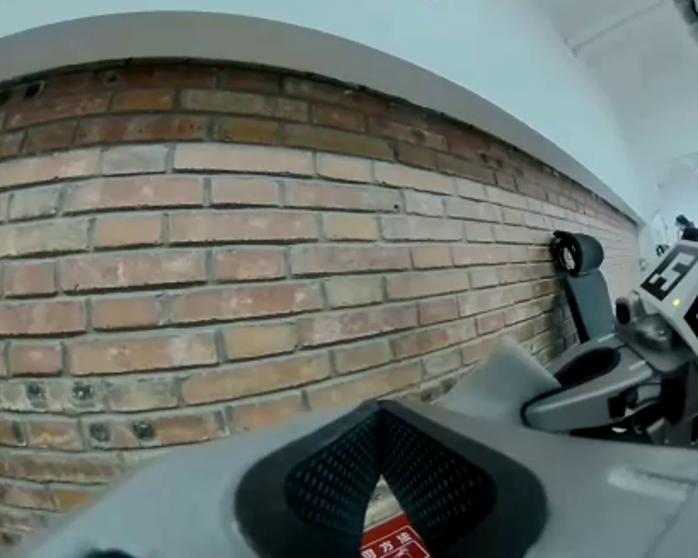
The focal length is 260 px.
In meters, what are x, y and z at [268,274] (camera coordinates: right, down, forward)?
(-0.127, -0.007, 0.398)

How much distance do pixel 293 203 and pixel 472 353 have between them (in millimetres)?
514

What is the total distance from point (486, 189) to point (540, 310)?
435mm

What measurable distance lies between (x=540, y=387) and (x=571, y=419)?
1.38 inches

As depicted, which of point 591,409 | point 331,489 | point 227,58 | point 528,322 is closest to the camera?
point 331,489

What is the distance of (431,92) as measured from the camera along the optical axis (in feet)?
1.502

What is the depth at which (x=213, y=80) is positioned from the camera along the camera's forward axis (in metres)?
0.374

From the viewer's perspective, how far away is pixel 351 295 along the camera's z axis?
45.1 centimetres

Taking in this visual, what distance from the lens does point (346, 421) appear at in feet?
0.298

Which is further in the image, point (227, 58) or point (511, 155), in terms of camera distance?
point (511, 155)

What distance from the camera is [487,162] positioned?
2.139 feet

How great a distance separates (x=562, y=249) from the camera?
2.522 feet

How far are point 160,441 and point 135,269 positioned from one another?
0.258 m

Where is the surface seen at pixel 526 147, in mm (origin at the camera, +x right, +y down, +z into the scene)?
(559, -425, 653)

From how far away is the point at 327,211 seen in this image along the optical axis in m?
0.450

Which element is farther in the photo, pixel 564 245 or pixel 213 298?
pixel 564 245

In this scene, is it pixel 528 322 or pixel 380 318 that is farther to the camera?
pixel 528 322

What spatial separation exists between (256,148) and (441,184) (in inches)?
16.21

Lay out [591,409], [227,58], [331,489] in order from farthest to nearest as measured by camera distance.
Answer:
[227,58], [591,409], [331,489]

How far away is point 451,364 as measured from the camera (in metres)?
0.531

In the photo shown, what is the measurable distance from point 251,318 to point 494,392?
0.340m

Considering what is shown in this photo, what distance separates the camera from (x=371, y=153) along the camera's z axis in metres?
0.494

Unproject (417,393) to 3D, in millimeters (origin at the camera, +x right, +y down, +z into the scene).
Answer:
(139, 238, 490)
